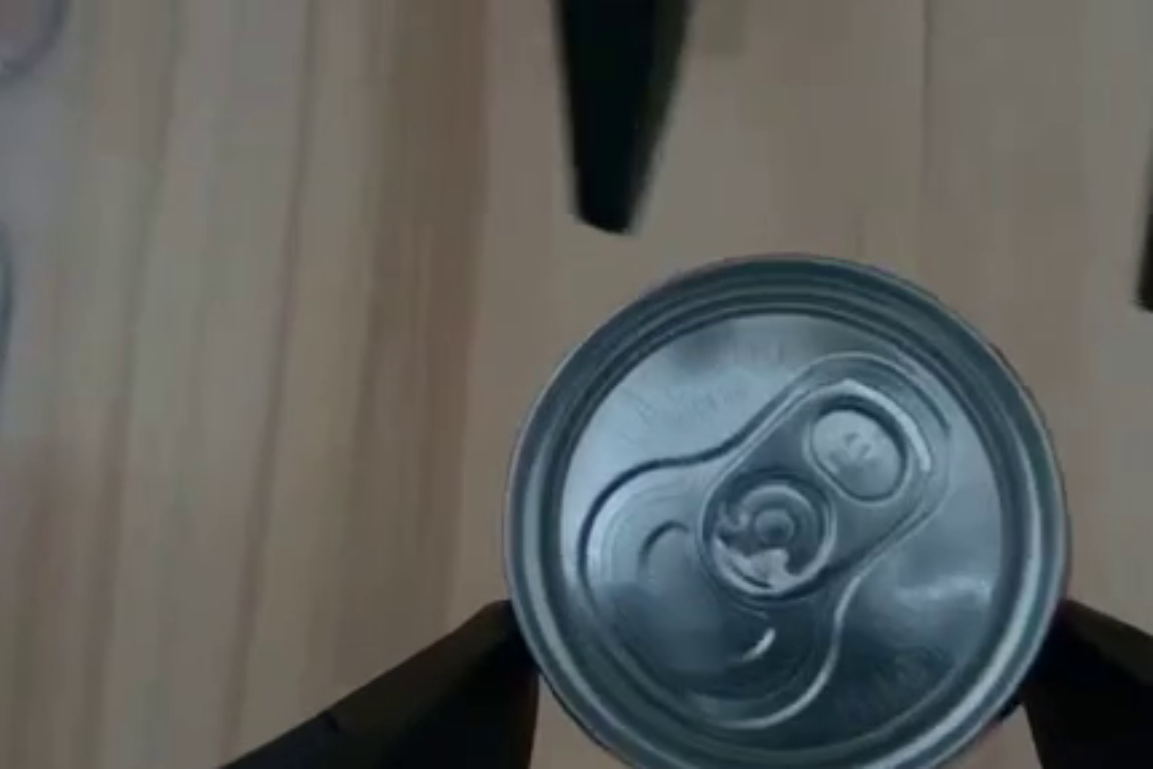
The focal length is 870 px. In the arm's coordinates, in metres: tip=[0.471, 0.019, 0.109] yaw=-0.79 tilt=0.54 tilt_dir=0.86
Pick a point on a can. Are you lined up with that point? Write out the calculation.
Can: pixel (784, 534)
Where the gripper would land: (767, 642)
Error right in the image ≈ 0.002 m
Error up in the image ≈ 0.011 m
Image right, in the arm's axes = (cos(yaw), sin(yaw)) = (cos(-0.79), sin(-0.79)) = (0.704, -0.710)
Image up, in the arm's axes = (-sin(yaw), cos(yaw)) = (0.710, 0.704)
Move = error right × image right + error up × image up = 0.002 × (0.704, -0.710) + 0.011 × (0.710, 0.704) = (0.009, 0.006) m
Goal = tip + move = (0.471, 0.019) + (0.009, 0.006) = (0.480, 0.025) m
Length of the move = √(0.009² + 0.006²) = 0.011 m
Lined up (within 0.02 m)? 0.011 < 0.02, so yes
